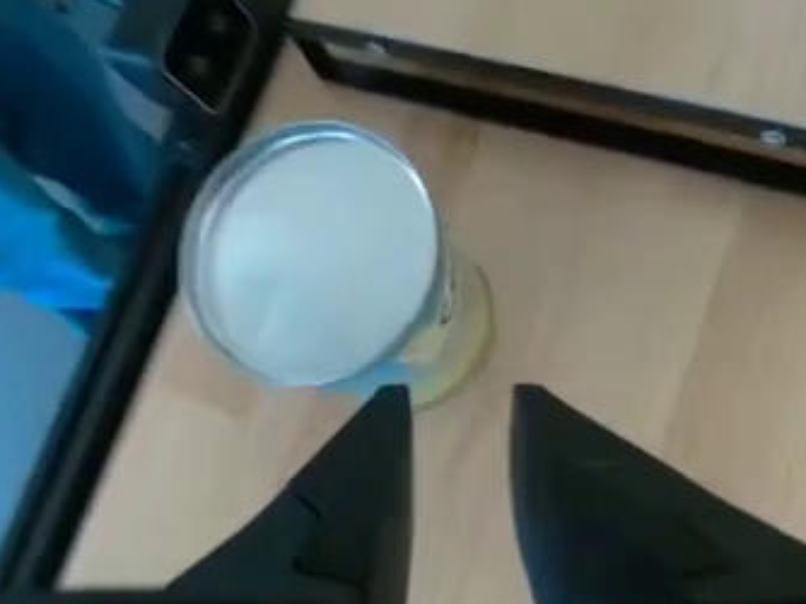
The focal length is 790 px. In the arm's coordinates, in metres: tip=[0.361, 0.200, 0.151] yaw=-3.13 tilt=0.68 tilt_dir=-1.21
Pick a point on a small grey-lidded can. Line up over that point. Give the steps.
Small grey-lidded can: pixel (336, 295)
Where the gripper would land: (555, 475)
Error right in the picture ≈ -0.043 m
Error up in the picture ≈ 0.037 m
Picture right, in the arm's axes = (cos(yaw), sin(yaw)) = (cos(-3.13), sin(-3.13)) = (-1.000, -0.012)
Picture up, in the arm's axes = (-sin(yaw), cos(yaw)) = (0.012, -1.000)
Move = error right * picture right + error up * picture up = -0.043 * (-1.000, -0.012) + 0.037 * (0.012, -1.000) = (0.043, -0.036) m
New position = tip + move = (0.361, 0.200) + (0.043, -0.036) = (0.404, 0.164) m
Length of the move = sqrt(0.043^2 + (-0.036)^2) = 0.056 m
Lined up before moving (within 0.02 m)? 0.056 >= 0.02, so no
